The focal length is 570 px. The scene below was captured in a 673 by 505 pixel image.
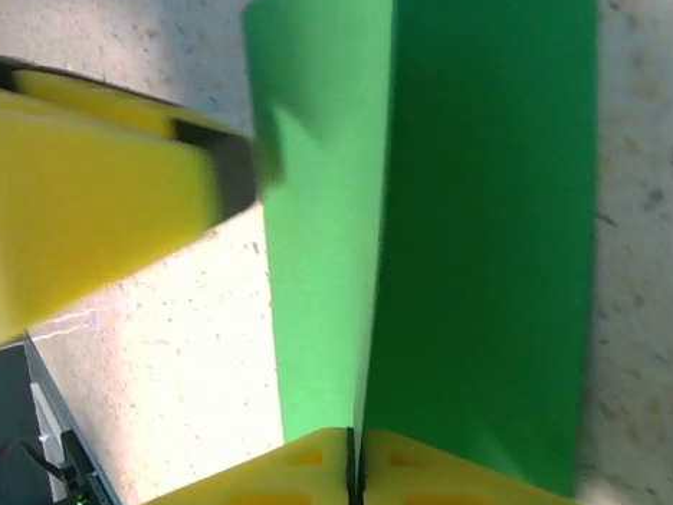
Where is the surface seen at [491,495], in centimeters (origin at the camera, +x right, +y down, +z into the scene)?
(1.8, 2.9, 6.7)

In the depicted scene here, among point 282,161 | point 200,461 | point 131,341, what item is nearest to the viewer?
point 282,161

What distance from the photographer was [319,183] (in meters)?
0.133

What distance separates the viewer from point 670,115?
0.071 meters

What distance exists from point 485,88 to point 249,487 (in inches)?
2.73

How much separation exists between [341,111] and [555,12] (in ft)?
0.168

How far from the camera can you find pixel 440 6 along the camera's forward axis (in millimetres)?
95

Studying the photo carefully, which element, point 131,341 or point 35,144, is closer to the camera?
point 35,144

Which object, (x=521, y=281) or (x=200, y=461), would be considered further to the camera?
(x=200, y=461)

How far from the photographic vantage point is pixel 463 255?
0.330 ft

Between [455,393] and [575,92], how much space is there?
0.059 meters

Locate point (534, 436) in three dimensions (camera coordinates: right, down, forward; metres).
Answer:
(0.034, 0.032, 0.096)

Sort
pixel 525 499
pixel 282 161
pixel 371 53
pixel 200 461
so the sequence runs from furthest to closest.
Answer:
pixel 200 461
pixel 282 161
pixel 371 53
pixel 525 499

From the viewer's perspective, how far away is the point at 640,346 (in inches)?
3.16

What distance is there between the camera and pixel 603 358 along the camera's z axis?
0.085m

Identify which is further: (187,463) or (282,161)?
(187,463)

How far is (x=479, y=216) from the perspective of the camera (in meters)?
0.096

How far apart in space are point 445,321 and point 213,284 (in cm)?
11.2

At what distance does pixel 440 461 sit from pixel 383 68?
0.071 m

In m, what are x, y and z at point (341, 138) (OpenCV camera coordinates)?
(0.001, -0.025, 0.122)

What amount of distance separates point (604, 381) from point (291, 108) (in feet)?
0.298

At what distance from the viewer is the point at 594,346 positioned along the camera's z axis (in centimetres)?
8.6

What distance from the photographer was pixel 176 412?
26.1 cm
